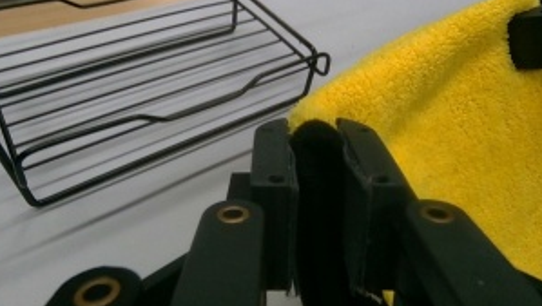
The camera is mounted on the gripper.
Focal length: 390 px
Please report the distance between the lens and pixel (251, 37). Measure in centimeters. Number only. 36.0
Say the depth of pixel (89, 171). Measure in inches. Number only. 9.6
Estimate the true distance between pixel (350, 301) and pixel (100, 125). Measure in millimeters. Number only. 204
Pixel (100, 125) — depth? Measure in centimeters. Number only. 24.1
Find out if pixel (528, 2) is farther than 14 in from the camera no
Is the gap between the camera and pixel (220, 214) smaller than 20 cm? yes
